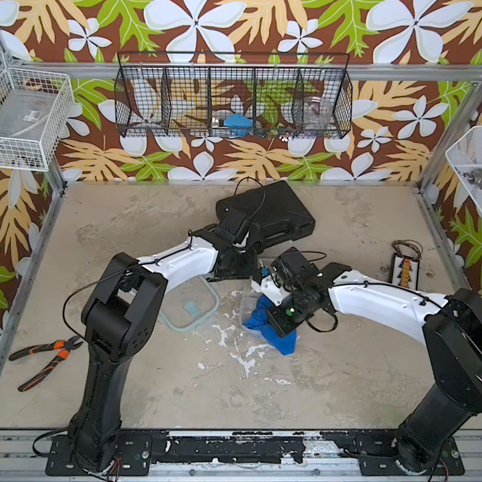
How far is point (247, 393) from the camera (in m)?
0.83
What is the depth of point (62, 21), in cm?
87.3
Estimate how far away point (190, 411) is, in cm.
81.2
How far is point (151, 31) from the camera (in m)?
0.89
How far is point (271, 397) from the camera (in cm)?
82.9
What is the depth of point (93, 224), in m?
1.13
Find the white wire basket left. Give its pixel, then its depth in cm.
(20, 118), 87.0 cm
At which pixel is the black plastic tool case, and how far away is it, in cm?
(263, 215), 106.1 cm
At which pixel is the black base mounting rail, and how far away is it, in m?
(373, 456), 0.753 m
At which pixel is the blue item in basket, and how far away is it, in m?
(238, 124), 0.956 m
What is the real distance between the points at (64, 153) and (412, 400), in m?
1.14
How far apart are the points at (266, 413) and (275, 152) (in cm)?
73.0
